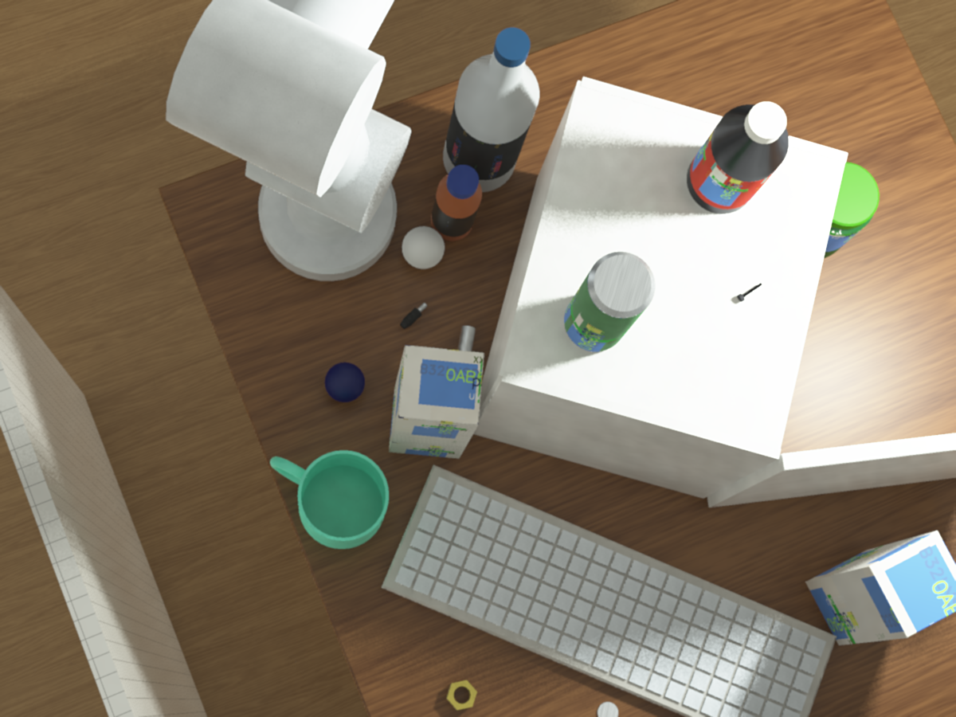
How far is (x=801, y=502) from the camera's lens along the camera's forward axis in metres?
1.660

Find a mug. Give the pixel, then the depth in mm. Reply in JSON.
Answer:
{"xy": [338, 497], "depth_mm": 1613}

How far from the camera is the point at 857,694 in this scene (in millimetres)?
1626

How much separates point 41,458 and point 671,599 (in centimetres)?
61.8

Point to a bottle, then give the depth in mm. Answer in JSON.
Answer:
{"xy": [493, 111], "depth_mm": 1494}

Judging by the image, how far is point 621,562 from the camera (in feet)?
5.293

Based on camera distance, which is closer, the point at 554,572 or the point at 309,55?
the point at 309,55

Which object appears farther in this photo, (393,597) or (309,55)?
(393,597)

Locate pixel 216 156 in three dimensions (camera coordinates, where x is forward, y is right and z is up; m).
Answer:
(2.519, -0.402, 0.310)

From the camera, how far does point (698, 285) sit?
4.618 feet

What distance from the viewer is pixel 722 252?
1.416 m

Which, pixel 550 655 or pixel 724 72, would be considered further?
pixel 724 72

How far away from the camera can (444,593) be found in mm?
1591

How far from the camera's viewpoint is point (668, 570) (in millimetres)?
1619

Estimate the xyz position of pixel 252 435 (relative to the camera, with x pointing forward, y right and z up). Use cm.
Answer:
(243.7, -33.6, -11.4)

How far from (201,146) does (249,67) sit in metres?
1.480

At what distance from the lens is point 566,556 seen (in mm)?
1609

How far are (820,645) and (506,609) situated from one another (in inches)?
12.30

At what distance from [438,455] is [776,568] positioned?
1.173 ft
